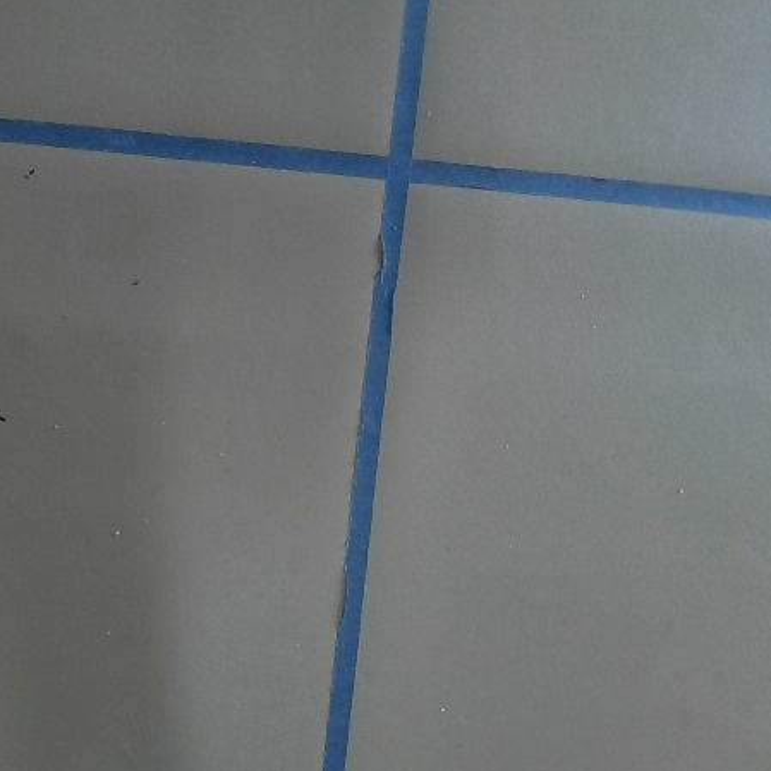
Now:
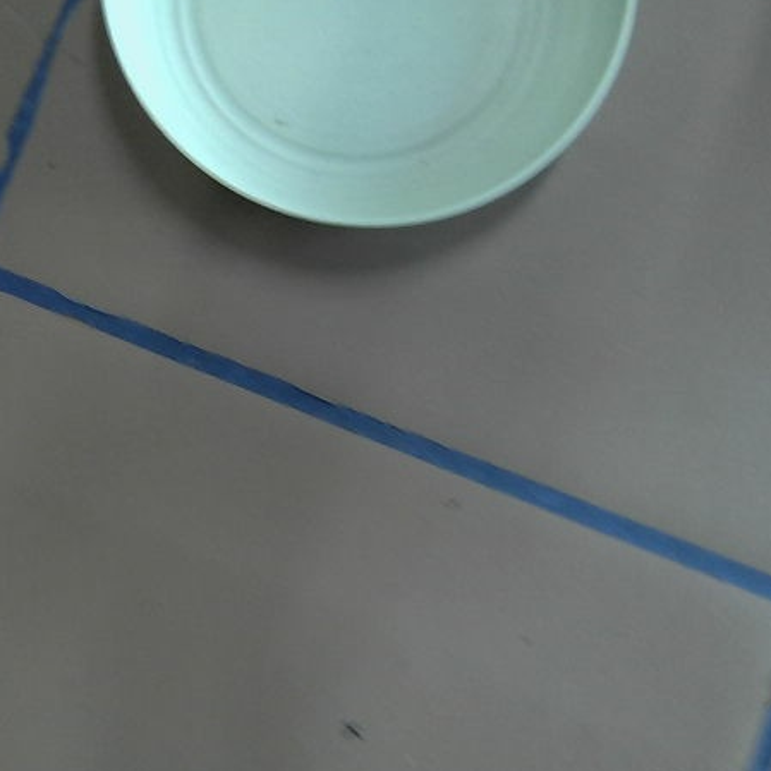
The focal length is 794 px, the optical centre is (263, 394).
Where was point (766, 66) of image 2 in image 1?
out of view
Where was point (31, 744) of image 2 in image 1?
out of view
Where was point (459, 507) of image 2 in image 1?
[38, 176]
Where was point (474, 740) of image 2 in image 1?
[117, 397]
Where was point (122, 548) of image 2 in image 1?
out of view
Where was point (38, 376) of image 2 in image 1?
out of view
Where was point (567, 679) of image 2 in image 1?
[188, 313]
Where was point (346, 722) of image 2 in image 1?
out of view
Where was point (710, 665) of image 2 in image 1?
[319, 260]
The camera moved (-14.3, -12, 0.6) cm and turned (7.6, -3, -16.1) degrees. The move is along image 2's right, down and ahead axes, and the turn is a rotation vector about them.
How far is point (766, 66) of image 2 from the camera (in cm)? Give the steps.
In image 1: out of view, so can't triangulate
Depth ≈ 36.2 cm
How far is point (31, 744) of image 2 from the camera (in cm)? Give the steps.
In image 1: out of view, so can't triangulate
Depth ≈ 35.5 cm
